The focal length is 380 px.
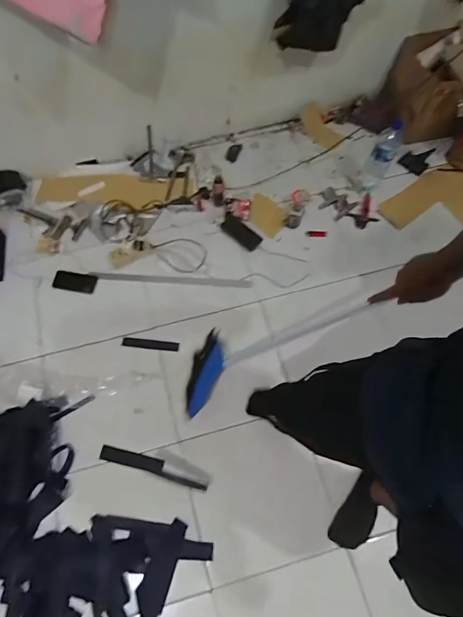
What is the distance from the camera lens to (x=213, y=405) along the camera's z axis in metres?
1.292

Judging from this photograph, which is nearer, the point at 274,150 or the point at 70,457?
the point at 70,457

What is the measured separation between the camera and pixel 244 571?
1.130 m

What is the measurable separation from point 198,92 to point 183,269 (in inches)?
29.32

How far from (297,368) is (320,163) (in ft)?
2.973

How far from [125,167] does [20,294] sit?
737 millimetres

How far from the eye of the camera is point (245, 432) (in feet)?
4.071

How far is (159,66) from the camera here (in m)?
1.351

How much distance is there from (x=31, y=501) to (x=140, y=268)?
0.852 metres

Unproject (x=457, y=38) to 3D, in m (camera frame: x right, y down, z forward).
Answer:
(0.930, -1.121, 1.630)

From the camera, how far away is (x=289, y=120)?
1.821 meters

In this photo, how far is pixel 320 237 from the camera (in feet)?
5.132

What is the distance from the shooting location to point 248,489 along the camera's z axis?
1188mm

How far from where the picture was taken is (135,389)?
1309 mm

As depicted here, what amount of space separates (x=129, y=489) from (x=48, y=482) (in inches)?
10.13

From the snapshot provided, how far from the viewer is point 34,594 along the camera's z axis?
107.3 cm

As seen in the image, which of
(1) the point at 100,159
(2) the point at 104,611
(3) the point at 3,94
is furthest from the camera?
(1) the point at 100,159

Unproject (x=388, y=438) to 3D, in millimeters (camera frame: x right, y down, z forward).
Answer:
(184, 152, 470)

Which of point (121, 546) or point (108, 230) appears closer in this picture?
point (121, 546)

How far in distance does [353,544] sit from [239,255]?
3.362 ft

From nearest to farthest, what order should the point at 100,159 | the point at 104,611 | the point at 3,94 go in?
the point at 104,611 < the point at 3,94 < the point at 100,159

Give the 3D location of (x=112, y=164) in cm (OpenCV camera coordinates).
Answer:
(-55.9, -67.4, 175.1)

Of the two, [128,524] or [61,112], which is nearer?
[128,524]
